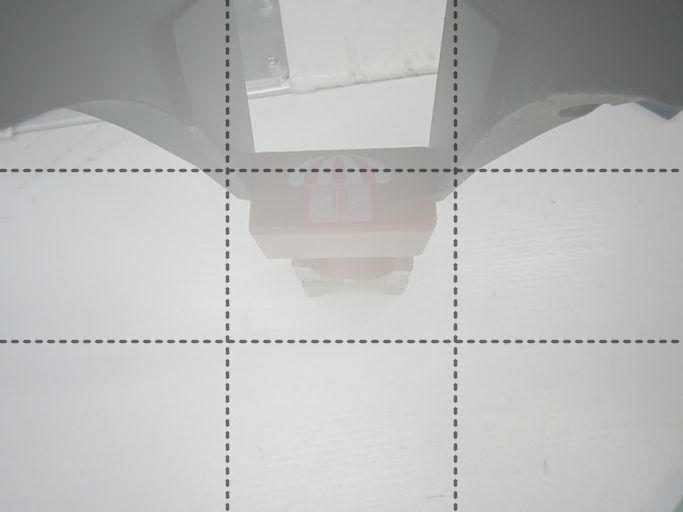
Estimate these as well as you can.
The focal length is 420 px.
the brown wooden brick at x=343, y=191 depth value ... 5.2 inches
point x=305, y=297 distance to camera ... 10.2 inches
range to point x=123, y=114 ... 2.9 inches
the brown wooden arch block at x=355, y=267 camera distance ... 7.5 inches
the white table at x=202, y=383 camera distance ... 9.6 inches
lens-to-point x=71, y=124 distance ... 11.8 inches
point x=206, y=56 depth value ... 3.7 inches
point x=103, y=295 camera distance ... 10.3 inches
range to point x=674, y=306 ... 9.8 inches
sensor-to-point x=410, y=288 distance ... 10.2 inches
